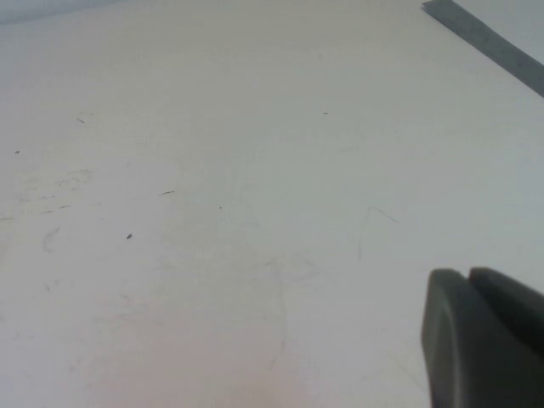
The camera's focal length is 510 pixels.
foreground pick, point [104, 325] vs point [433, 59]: point [104, 325]
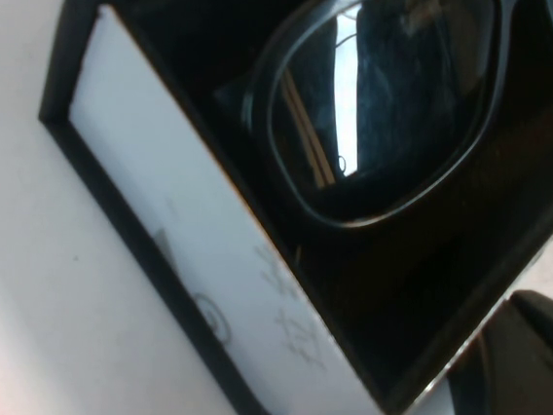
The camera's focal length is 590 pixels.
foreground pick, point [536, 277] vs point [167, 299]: point [167, 299]
